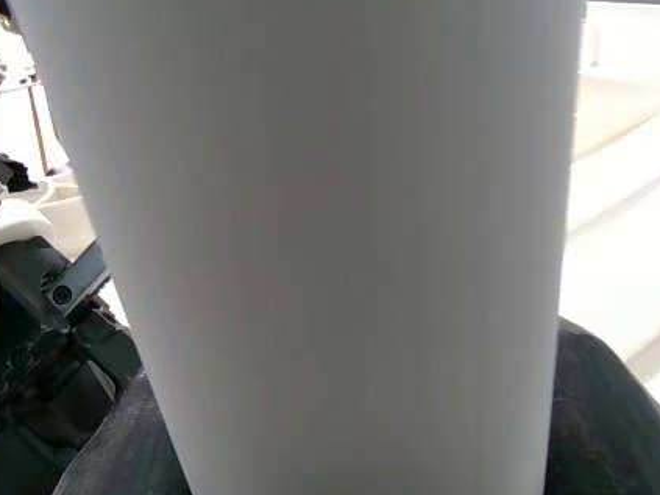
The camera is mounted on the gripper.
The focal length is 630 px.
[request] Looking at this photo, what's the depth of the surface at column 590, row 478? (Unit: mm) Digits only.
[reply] 56
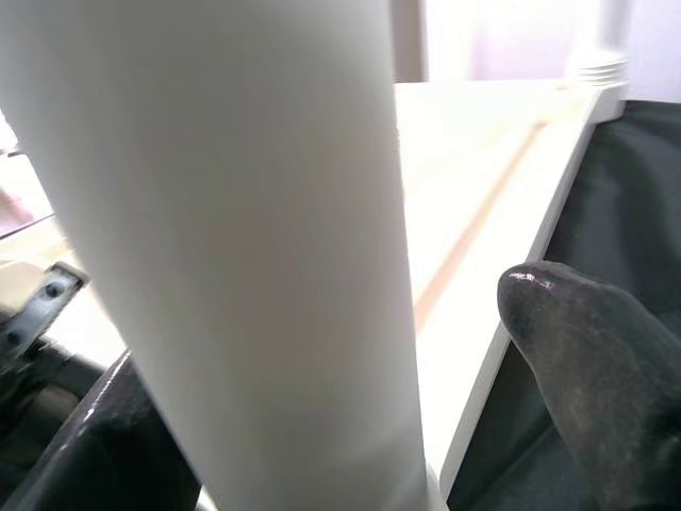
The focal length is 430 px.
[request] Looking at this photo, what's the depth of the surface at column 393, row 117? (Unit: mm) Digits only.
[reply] 53
